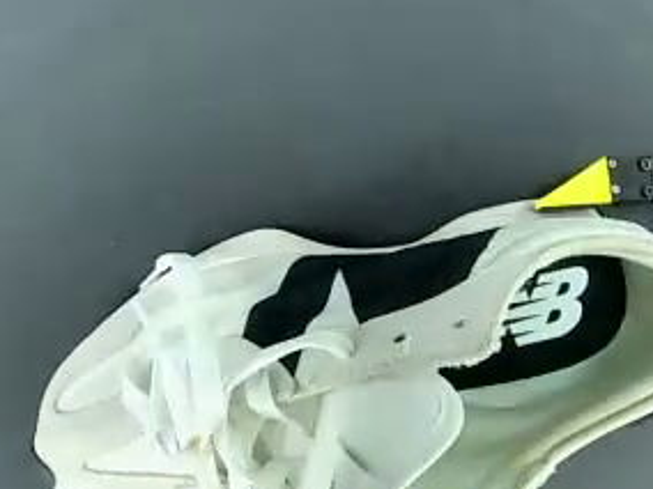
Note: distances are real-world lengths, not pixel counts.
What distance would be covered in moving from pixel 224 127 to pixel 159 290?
0.269 ft

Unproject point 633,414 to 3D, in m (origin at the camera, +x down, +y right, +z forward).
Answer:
(0.057, 0.113, 0.144)

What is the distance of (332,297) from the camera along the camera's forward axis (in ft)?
0.524

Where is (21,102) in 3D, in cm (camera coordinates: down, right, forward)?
(-8.0, -15.3, 20.7)

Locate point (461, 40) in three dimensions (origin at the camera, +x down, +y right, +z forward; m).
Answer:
(-0.104, 0.065, 0.220)

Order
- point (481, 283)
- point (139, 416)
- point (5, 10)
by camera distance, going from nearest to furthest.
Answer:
point (481, 283) → point (139, 416) → point (5, 10)

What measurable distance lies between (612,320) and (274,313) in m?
0.149

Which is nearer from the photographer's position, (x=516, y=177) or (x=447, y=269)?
(x=447, y=269)

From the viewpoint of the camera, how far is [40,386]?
0.213m

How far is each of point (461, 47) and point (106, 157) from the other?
0.176 meters

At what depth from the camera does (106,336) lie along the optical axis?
0.565 ft

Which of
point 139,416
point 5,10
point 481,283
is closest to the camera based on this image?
point 481,283

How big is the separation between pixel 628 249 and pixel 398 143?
0.113m

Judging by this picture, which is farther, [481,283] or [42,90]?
[42,90]

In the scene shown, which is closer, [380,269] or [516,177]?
[380,269]

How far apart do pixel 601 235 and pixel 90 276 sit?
21.6cm

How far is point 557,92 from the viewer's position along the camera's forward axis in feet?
0.737

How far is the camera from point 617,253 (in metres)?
0.148

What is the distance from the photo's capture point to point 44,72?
20.8cm

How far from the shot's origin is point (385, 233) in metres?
0.222

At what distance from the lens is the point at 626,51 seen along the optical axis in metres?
0.227

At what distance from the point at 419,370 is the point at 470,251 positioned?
57mm

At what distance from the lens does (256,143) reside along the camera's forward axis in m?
0.216
